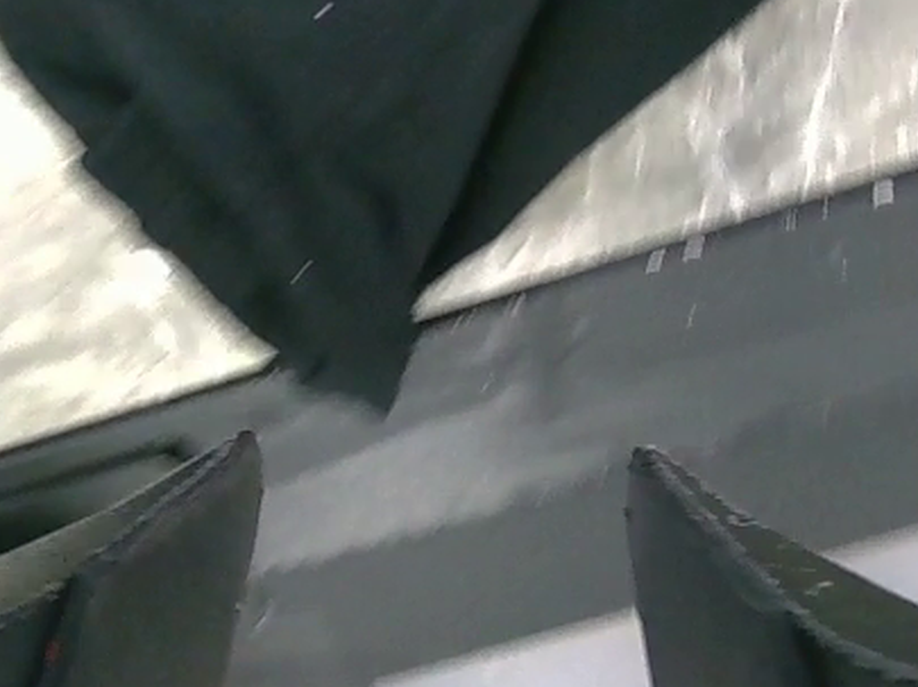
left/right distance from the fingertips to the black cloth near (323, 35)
left by 1.3 in
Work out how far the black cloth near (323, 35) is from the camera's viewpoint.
8.6 in
